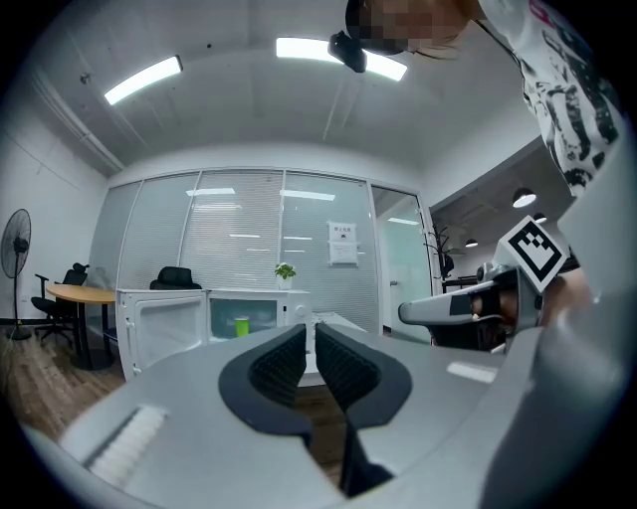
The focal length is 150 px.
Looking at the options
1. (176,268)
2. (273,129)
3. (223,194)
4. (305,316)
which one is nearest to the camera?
(305,316)

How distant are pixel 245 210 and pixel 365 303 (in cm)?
166.9

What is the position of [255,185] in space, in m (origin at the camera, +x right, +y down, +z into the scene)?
(-0.702, -0.770, 1.583)

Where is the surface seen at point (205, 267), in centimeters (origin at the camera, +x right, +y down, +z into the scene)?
(-110.8, 16.4, 130.3)

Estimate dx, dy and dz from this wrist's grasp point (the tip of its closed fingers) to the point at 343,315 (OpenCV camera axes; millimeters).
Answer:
(286, 623, 1382)

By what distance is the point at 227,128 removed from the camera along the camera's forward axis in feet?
5.43

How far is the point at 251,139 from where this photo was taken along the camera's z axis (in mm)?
1686

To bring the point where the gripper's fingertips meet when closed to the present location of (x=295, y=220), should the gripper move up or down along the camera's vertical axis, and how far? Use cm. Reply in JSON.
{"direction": "up", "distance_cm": 39.5}

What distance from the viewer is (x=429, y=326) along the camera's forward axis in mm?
138

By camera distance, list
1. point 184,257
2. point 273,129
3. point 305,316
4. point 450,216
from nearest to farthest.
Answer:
point 305,316 → point 184,257 → point 273,129 → point 450,216

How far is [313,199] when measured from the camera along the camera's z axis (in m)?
1.69

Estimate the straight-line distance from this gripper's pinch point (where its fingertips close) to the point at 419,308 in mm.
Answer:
109

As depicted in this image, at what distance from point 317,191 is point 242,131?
1478mm

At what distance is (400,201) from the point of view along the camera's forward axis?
6.711 feet

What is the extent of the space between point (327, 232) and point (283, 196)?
0.65 meters

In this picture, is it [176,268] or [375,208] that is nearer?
[176,268]

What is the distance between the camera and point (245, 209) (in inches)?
59.24

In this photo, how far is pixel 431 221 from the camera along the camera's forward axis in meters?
1.99

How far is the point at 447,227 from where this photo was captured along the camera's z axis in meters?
1.83

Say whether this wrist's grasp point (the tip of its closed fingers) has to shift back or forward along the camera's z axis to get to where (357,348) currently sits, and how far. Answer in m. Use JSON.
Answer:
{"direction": "back", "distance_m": 0.040}

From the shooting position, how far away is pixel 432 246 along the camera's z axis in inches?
74.03

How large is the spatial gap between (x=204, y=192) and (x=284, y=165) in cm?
101.2

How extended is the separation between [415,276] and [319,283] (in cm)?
141.3

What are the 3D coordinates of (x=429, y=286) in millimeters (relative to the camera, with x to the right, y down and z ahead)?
(1642, 511, 1836)

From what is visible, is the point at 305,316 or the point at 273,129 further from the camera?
the point at 273,129

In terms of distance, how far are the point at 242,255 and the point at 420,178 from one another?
9.892 ft

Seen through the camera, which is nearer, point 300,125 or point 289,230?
point 289,230
